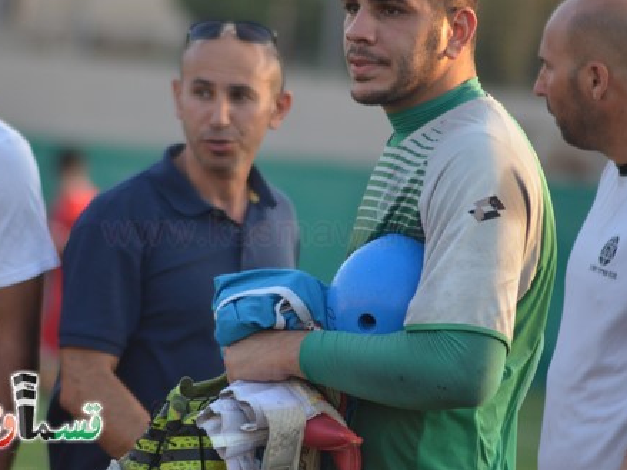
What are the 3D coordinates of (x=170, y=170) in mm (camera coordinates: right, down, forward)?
(-494, -222, 10135)

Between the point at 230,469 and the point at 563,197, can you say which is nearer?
the point at 230,469

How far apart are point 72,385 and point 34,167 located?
72 centimetres

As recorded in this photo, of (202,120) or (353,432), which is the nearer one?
(353,432)

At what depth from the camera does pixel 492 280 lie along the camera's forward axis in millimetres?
6627

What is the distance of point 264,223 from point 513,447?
116 inches

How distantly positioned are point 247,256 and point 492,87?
44681mm

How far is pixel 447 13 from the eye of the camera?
7.36m

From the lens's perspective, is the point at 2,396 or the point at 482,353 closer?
the point at 482,353

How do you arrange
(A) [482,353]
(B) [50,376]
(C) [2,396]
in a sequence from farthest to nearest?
(B) [50,376]
(C) [2,396]
(A) [482,353]

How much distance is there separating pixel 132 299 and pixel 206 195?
789 mm

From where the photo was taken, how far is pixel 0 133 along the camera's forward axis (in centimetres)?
946

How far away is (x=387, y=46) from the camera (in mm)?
7245

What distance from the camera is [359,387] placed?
678cm

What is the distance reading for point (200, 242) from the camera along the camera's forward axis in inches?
387

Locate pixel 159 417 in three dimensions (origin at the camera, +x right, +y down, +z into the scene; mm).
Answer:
(-391, 463, 7426)

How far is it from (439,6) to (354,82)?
11.5 inches

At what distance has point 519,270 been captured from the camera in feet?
22.4

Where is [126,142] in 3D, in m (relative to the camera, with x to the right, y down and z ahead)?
(-3.17, -1.57, 49.65)

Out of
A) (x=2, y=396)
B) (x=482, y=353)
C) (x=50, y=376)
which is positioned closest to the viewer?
(x=482, y=353)

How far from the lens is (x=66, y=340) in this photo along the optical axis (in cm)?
950

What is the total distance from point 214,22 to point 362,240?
10.9 ft

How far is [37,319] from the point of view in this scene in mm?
9513
